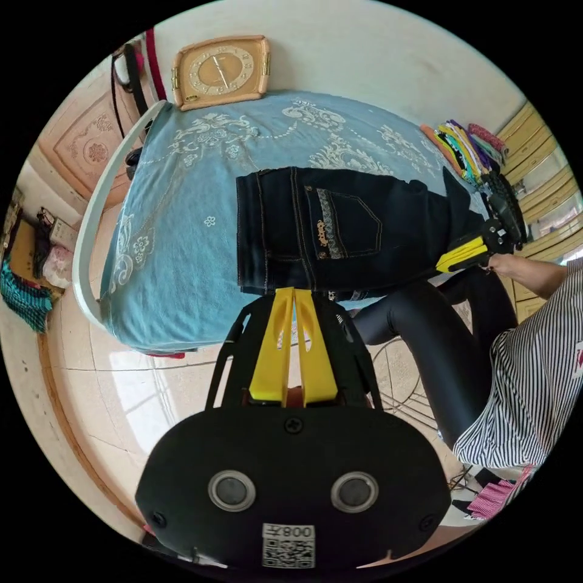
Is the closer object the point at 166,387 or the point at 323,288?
the point at 323,288

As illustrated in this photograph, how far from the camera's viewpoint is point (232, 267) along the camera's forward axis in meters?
0.29

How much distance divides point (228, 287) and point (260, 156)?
0.36 meters

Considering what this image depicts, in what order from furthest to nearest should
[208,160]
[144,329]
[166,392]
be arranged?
[166,392] > [208,160] > [144,329]

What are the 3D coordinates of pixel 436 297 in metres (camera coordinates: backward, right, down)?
(-0.314, 0.330, 0.002)

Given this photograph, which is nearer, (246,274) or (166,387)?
(246,274)

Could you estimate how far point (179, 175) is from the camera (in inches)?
12.21

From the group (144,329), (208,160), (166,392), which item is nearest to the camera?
(144,329)

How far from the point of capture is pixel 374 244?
0.33 metres

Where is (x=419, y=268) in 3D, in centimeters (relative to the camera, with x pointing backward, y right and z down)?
(-33.4, 29.5, -6.8)

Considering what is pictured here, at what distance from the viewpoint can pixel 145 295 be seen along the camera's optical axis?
0.833 feet

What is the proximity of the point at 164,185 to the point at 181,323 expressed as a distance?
0.35 m

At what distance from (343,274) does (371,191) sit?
242mm

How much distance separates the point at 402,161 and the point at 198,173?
0.72 metres

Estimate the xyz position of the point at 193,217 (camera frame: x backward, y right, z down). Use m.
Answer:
(-0.298, -0.208, -0.165)

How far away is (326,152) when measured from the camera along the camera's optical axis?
15.58 inches

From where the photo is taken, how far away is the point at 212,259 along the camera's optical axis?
290mm

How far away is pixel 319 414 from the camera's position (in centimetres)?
5.0

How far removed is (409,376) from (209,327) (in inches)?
49.77

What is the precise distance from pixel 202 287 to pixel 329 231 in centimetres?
26.1

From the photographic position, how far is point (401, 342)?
3.182ft

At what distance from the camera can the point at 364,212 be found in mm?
337

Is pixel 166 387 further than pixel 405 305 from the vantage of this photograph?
Yes
